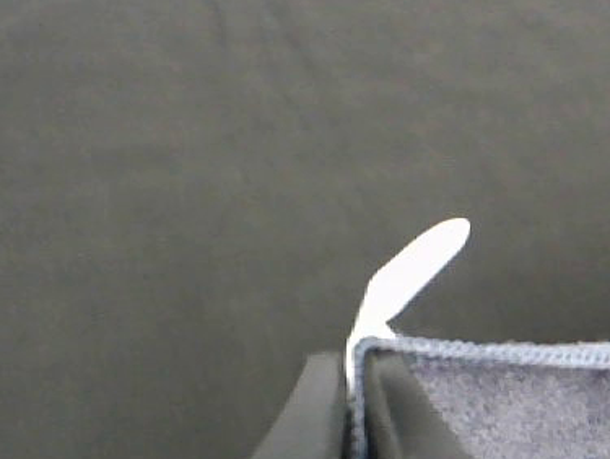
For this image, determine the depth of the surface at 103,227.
62.6 cm

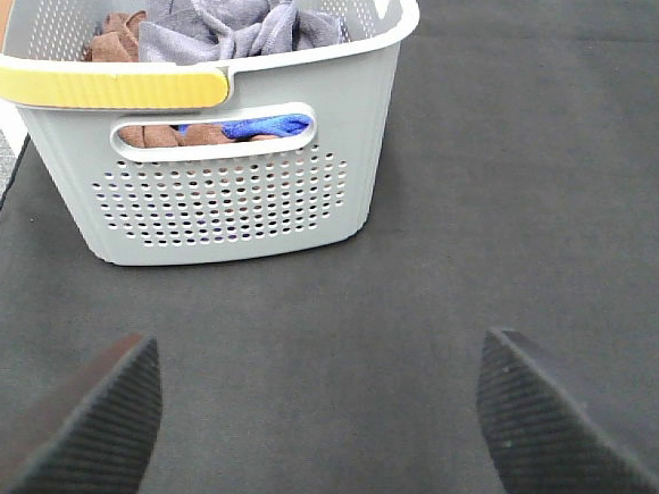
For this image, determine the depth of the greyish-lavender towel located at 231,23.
50.4 cm

